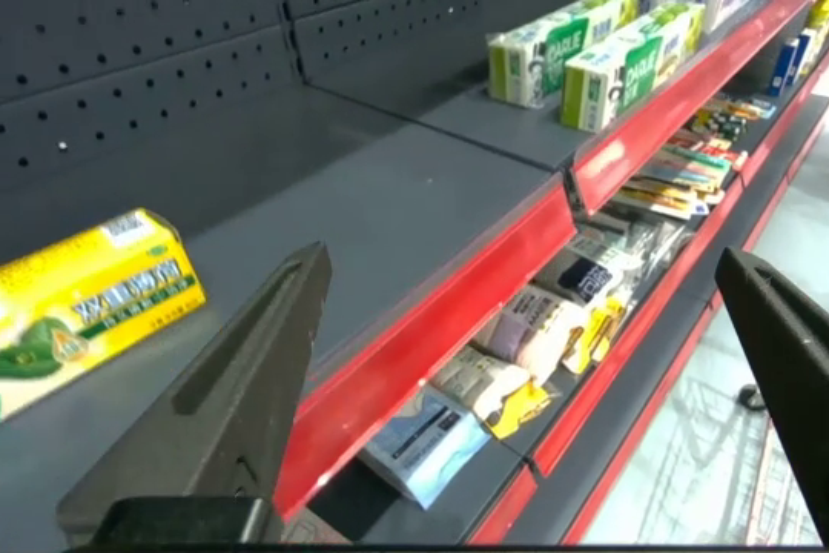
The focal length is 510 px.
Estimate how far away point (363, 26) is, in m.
0.543
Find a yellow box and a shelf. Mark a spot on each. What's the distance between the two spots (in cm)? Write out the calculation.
Yellow box: pixel (99, 300), depth ≈ 23.4 cm
Shelf: pixel (415, 200), depth ≈ 33.6 cm
Offset in the image plane ≈ 14.7 cm
Depth offset = 33.6 - 23.4 = 10.2 cm
Total distance = √(offset in the image plane² + depth offset²) = √(14.7² + 10.2²) = 17.9 cm
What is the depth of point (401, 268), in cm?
28.6
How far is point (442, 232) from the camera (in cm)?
30.8
